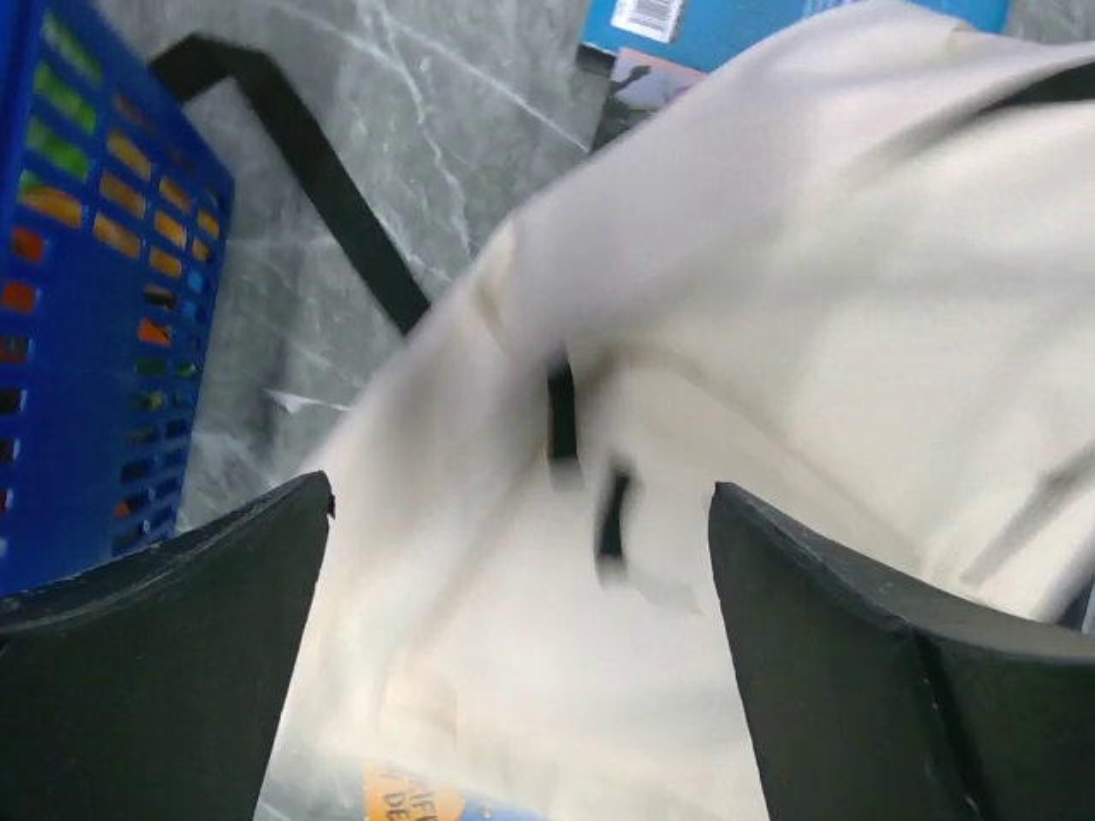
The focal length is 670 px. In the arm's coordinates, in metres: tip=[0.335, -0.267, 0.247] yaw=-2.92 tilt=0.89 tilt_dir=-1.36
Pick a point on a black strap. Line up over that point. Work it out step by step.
Black strap: at (195, 64)
Going straight down, the gripper lands at: (533, 447)
Error right in the picture ≈ -0.189 m
Error up in the picture ≈ 0.213 m
Picture right, in the arm's axes = (cos(yaw), sin(yaw)) = (cos(-2.92), sin(-2.92)) = (-0.976, -0.220)
Picture up, in the arm's axes = (-sin(yaw), cos(yaw)) = (0.220, -0.976)
Move = error right * picture right + error up * picture up = -0.189 * (-0.976, -0.220) + 0.213 * (0.220, -0.976) = (0.231, -0.166) m
Target = tip + move = (0.335, -0.267) + (0.231, -0.166) = (0.566, -0.433) m
Length of the move = sqrt(0.231^2 + (-0.166)^2) = 0.284 m
Lined up already (within 0.02 m)? 0.284 >= 0.02, so no
